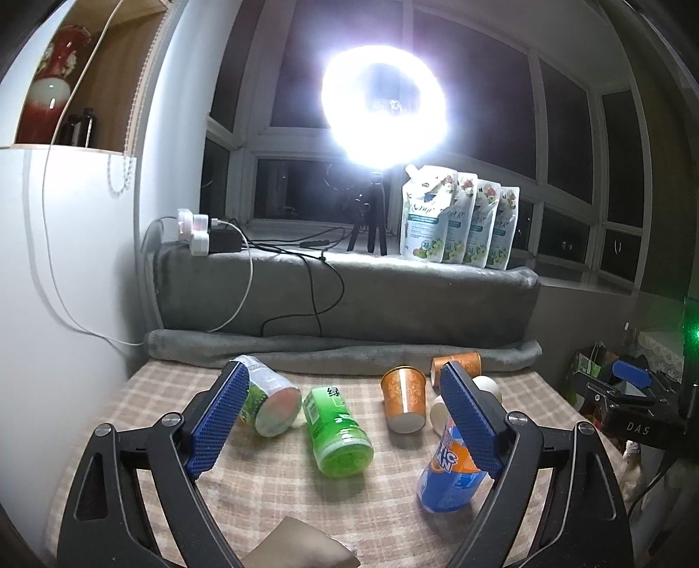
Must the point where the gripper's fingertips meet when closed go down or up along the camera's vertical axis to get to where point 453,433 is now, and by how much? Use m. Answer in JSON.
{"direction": "down", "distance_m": 0.085}

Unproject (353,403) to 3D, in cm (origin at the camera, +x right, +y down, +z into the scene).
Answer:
(1.4, 18.0, 40.3)

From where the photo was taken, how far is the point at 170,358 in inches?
16.61

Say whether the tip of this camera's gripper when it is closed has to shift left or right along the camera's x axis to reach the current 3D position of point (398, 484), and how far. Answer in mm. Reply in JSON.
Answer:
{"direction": "right", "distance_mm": 64}

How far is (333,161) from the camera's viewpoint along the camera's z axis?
1128mm

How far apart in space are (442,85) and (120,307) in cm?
157.0

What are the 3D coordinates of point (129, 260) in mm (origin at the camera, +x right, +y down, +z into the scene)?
(-430, -60, 411)

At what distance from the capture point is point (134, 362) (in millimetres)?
423

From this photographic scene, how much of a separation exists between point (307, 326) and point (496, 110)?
4.978 ft

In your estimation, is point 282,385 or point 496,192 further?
point 496,192

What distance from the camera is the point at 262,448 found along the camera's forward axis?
0.291m

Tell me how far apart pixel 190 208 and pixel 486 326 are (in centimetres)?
81.3

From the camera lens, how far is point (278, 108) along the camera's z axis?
3.280 ft

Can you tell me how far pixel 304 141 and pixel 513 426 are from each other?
1240mm

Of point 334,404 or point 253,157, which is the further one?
point 253,157

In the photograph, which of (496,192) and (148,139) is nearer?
(148,139)

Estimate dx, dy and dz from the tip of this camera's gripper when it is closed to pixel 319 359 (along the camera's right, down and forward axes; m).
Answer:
(-0.043, 0.086, 0.329)

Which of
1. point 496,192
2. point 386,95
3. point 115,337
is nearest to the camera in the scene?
point 115,337

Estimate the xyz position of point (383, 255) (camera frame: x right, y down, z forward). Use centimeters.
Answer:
(7.9, -7.1, 54.1)

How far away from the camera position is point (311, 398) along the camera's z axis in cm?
33.6

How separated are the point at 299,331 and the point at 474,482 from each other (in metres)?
0.388

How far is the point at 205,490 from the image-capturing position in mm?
206

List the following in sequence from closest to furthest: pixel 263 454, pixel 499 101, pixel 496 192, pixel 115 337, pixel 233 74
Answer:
pixel 263 454 → pixel 115 337 → pixel 496 192 → pixel 233 74 → pixel 499 101

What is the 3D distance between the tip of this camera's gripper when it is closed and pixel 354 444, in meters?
0.175

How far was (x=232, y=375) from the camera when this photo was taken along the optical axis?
101 mm

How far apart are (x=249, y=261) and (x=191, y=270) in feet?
0.396

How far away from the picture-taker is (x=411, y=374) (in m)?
0.378
